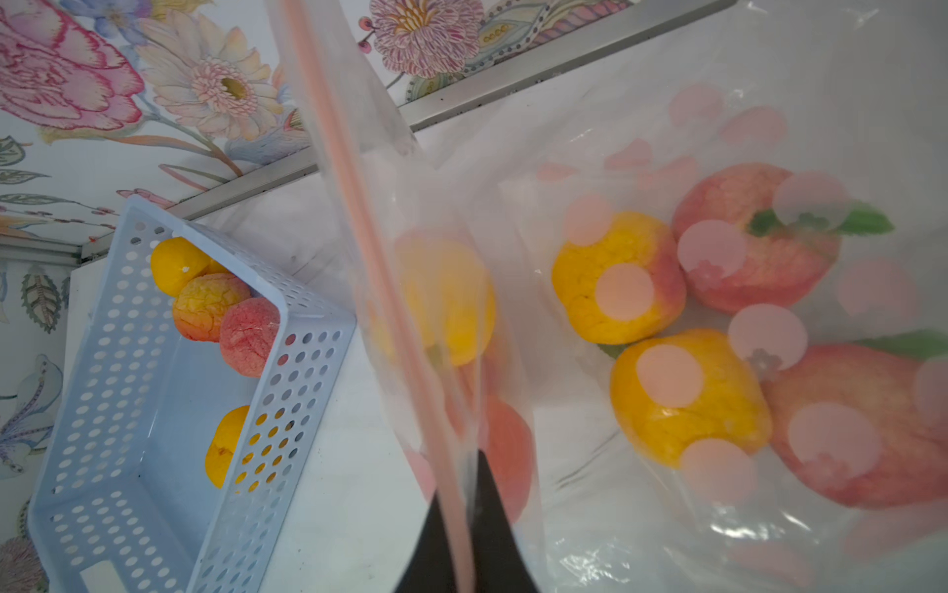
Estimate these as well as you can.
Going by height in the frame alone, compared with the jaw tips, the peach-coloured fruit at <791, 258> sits higher.
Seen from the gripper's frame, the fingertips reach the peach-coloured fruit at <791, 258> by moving 13.3 centimetres to the right, 3.7 centimetres up and 6.3 centimetres forward.
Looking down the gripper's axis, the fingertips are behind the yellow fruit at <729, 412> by 3.7 centimetres.
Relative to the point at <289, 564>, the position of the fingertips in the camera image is higher.
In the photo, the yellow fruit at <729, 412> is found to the right of the gripper.
